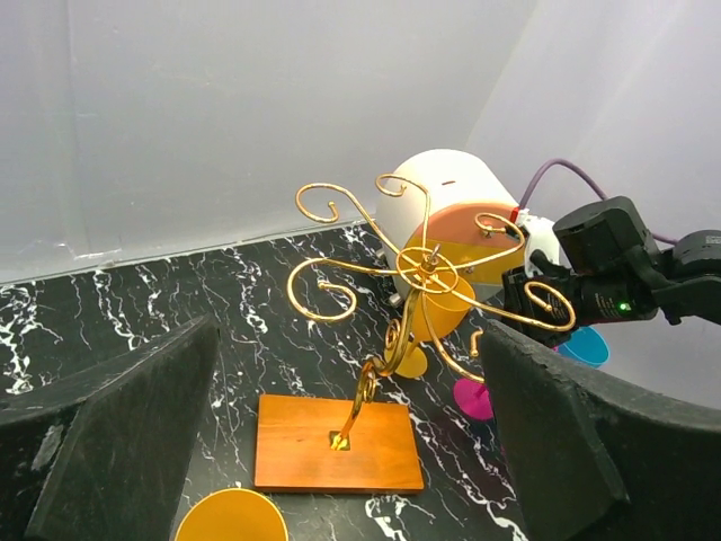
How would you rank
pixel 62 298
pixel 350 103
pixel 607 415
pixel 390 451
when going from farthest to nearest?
pixel 350 103, pixel 62 298, pixel 390 451, pixel 607 415

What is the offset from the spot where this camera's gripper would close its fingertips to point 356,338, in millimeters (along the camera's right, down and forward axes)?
(9, 88, 578)

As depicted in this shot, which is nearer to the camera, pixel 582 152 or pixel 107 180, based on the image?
pixel 107 180

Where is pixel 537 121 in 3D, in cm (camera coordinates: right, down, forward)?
(36.6, -30.0, 86.5)

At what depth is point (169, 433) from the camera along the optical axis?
0.364 feet

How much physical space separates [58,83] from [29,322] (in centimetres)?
30.8

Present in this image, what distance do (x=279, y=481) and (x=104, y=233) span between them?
0.462 metres

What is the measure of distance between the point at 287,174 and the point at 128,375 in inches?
29.49

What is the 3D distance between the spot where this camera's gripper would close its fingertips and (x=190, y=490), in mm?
446

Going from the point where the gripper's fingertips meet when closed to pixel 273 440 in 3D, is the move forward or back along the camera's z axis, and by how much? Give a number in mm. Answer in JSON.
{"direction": "forward", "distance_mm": 390}

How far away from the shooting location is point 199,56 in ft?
1.945

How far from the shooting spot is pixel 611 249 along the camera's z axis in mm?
405

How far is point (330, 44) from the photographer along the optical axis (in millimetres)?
689

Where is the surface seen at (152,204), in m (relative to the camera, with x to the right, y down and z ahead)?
(-0.316, -0.109, 0.696)

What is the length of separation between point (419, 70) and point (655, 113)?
0.396 metres

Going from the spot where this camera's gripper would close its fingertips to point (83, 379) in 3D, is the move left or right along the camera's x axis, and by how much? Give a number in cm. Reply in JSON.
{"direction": "left", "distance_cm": 5.4}

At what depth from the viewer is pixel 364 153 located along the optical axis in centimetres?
88.7

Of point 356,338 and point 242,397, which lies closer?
point 242,397

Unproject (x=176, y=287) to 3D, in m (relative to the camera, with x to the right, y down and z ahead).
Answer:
(-0.279, 0.023, 0.697)

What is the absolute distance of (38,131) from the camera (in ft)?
1.772

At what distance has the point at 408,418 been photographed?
0.616 meters

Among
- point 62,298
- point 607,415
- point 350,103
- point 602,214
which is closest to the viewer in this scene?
point 607,415

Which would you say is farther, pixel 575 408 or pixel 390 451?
pixel 390 451

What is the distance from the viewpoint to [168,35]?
21.80 inches

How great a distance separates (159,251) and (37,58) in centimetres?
32.3

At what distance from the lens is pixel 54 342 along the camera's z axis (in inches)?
22.49

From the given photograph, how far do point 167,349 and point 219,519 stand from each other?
0.315 metres
